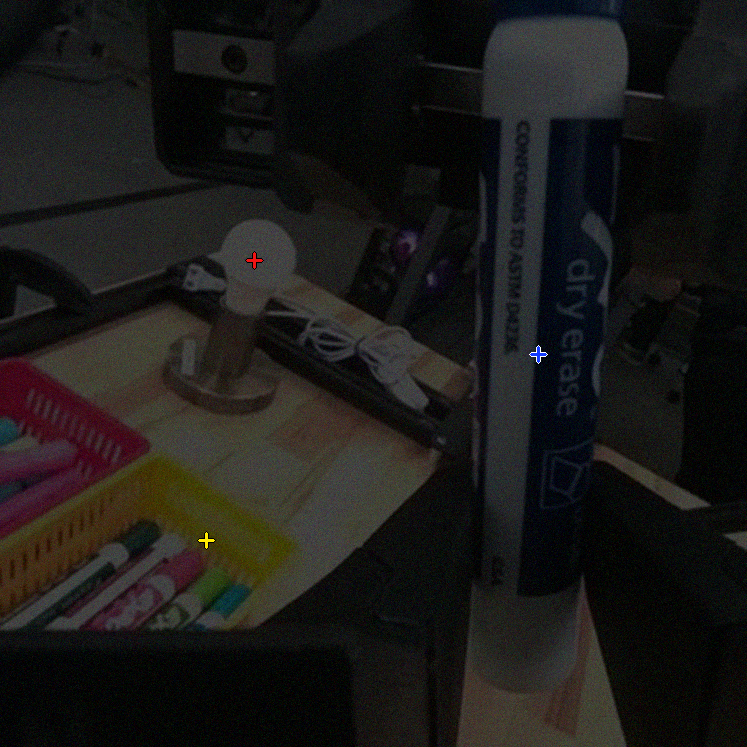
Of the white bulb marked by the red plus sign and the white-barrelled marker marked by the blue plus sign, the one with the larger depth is the white bulb.
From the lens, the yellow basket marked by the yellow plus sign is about 0.416 m away.
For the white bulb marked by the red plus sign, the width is 0.074 m.
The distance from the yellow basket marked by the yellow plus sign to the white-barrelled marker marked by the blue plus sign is 0.385 m.
